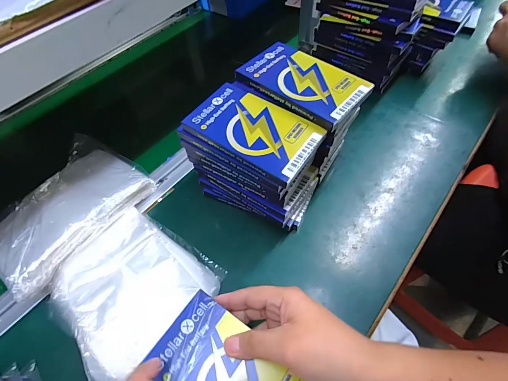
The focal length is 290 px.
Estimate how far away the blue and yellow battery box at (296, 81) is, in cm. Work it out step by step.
Opposite edges: (253, 57), (352, 110)
Actual span ≈ 12.6 cm
Span in pixels = √((352 - 253)² + (110 - 57)²) = 112 px
Distance from the camera = focal length · actual span / span in pixels = 290 · 12.6 / 112 = 32.6 cm
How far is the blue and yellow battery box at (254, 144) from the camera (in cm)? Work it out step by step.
Opposite edges: (207, 98), (305, 164)
Actual span ≈ 12.4 cm
Span in pixels = √((305 - 207)² + (164 - 98)²) = 118 px
Distance from the camera = focal length · actual span / span in pixels = 290 · 12.4 / 118 = 30.5 cm
